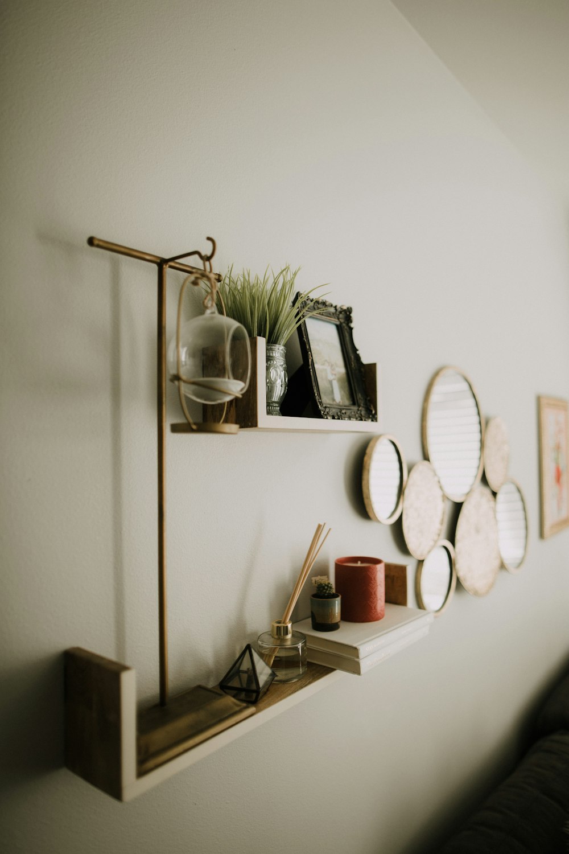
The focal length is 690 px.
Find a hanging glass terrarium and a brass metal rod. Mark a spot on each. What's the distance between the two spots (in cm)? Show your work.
Hanging glass terrarium: at (208, 356), depth ≈ 67.6 cm
Brass metal rod: at (162, 421), depth ≈ 70.7 cm
Gap across the image ≈ 8.1 cm
Depth gap = 70.7 - 67.6 = 3.1 cm
Total distance = √(gap across the image² + depth gap²) = √(8.1² + 3.1²) = 8.7 cm
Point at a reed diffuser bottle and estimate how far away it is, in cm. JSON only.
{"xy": [281, 630], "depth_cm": 82.0}
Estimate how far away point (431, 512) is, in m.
1.24
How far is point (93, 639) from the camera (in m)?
0.70
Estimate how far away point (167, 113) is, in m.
0.79
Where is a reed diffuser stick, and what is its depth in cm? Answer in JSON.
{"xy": [305, 570], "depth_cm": 87.5}
